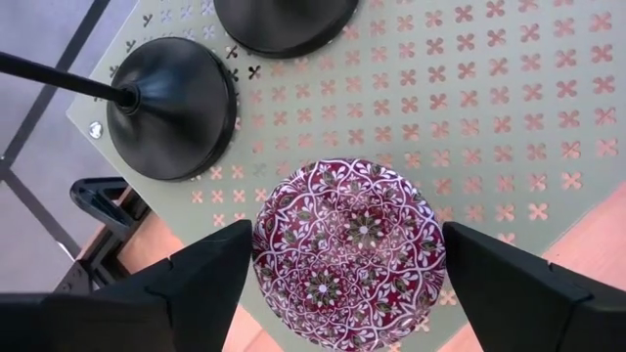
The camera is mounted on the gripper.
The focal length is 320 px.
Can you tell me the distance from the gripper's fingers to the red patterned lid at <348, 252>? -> 18 millimetres.
